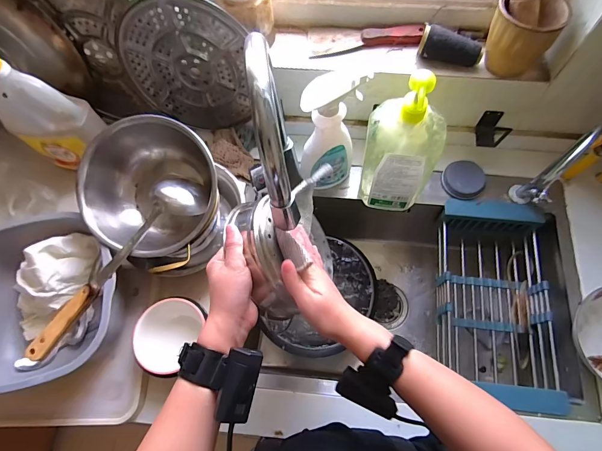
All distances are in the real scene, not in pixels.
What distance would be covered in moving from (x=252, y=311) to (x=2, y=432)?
3.845 ft

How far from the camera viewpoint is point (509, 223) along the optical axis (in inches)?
26.68

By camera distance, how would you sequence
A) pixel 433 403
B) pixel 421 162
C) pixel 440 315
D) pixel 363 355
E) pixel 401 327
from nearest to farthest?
pixel 433 403 < pixel 363 355 < pixel 421 162 < pixel 440 315 < pixel 401 327

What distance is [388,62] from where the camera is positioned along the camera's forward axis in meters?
0.607

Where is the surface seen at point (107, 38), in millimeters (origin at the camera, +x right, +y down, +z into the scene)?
(-331, -319, 637)

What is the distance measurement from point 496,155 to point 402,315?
406 mm

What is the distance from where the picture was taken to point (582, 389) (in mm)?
535

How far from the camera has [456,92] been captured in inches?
25.96

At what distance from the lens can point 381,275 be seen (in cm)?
81.9

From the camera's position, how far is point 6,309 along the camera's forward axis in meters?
0.613

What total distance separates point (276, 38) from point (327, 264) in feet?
1.424

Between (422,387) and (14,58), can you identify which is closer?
(422,387)

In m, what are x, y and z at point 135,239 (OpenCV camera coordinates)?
(-0.256, 0.026, 0.550)

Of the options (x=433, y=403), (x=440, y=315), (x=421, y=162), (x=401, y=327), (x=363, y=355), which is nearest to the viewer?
(x=433, y=403)

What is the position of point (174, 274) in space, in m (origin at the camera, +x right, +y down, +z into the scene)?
(-0.238, 0.097, 0.660)

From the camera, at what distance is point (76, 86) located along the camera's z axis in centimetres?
72.2

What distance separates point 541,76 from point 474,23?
145 millimetres

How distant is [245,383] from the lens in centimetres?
32.5

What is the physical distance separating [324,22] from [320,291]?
508 mm

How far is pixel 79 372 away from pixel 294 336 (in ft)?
1.207

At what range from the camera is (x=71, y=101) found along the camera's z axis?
0.635 metres

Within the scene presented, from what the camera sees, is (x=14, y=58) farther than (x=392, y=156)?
Yes
